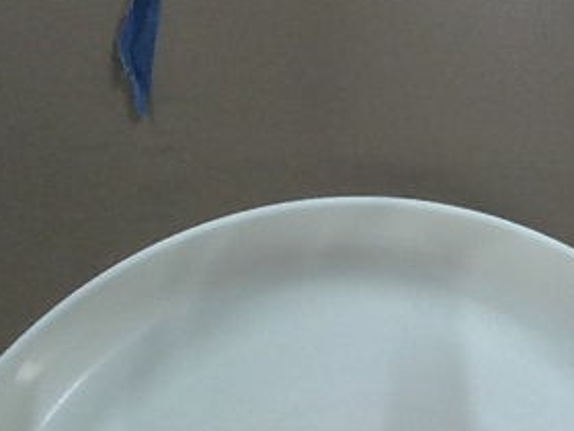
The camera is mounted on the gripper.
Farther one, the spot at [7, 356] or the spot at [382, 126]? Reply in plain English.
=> Looks like the spot at [382, 126].
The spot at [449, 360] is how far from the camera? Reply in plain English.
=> 19.9 cm from the camera.
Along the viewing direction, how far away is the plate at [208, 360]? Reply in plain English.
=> The camera is 19.8 cm from the plate at [208, 360].
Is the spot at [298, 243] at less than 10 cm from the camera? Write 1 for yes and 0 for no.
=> 0
